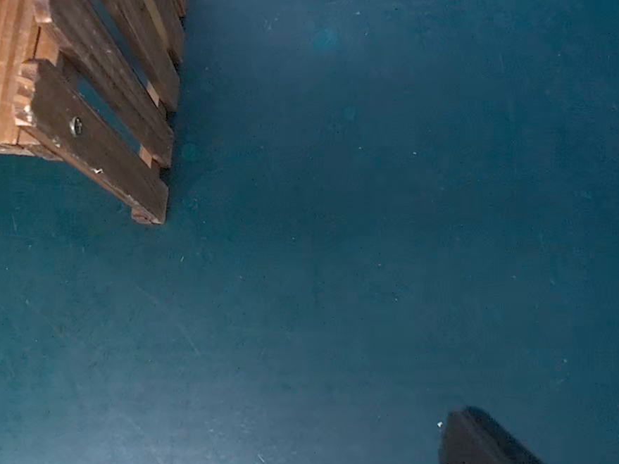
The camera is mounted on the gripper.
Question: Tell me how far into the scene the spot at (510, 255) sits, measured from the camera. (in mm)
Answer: Around 312 millimeters

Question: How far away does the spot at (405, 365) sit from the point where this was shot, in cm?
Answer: Around 29.6 centimeters

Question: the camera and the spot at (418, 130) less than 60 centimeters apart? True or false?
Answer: True

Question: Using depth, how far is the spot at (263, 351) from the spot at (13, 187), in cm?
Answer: Around 20.5 centimeters

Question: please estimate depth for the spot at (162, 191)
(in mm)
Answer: Around 289 millimeters

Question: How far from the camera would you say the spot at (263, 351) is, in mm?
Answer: Around 292 millimeters

